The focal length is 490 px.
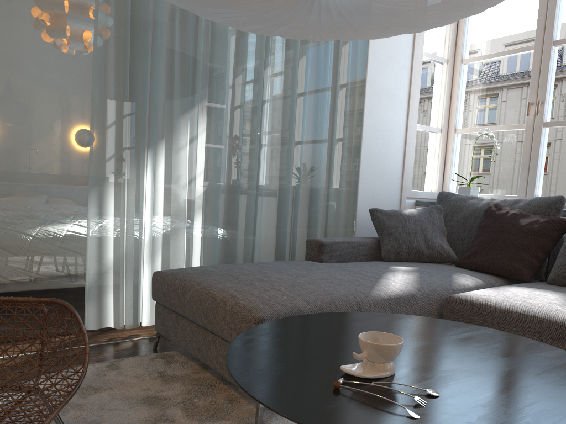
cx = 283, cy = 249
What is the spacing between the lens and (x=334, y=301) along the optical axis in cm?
188

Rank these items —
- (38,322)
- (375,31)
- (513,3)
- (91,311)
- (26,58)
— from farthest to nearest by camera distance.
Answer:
(513,3)
(91,311)
(26,58)
(375,31)
(38,322)

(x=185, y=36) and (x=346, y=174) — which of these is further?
(x=346, y=174)

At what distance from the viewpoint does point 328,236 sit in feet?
10.8

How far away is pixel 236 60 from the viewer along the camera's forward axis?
2735 mm

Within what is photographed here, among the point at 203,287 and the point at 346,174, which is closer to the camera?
the point at 203,287

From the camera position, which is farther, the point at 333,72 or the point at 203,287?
the point at 333,72

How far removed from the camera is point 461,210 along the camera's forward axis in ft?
10.1

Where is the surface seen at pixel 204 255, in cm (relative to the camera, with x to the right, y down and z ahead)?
(-44, 4, 277)

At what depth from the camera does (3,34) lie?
6.80 feet

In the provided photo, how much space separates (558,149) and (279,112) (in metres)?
62.1

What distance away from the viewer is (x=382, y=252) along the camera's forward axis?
2.96 meters

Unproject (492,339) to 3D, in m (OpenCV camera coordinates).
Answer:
(0.55, 0.24, 1.28)

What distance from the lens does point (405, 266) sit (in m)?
2.74

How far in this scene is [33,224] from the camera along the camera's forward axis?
88.0 inches

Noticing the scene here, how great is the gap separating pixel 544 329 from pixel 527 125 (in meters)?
2.07

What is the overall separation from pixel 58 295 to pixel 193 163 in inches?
37.7

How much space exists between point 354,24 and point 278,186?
1.33 m

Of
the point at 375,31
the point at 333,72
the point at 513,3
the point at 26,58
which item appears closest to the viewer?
the point at 375,31

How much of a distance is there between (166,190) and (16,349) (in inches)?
41.0

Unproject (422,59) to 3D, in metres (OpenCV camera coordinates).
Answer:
(1.03, -1.41, 3.62)

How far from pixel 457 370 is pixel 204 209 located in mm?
1945

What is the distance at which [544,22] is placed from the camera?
3.29 m
